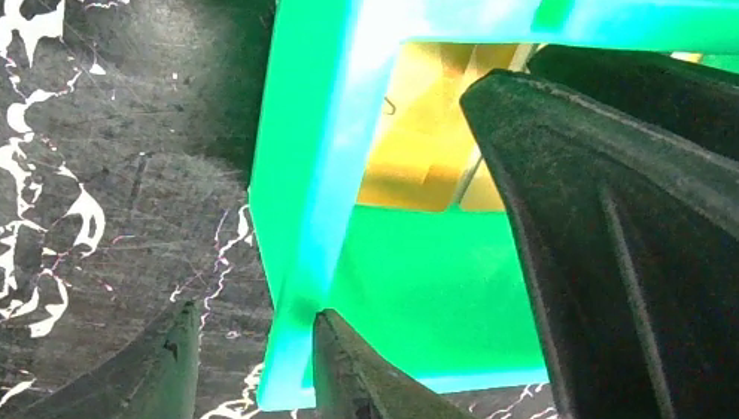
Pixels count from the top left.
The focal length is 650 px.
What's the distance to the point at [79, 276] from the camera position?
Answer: 9in
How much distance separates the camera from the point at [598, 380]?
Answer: 6in
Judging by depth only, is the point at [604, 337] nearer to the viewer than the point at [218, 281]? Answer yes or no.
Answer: Yes
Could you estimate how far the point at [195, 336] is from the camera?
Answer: 6in
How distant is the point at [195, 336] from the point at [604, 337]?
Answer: 3in
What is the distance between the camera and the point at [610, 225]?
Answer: 5in
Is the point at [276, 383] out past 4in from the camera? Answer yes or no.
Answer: Yes
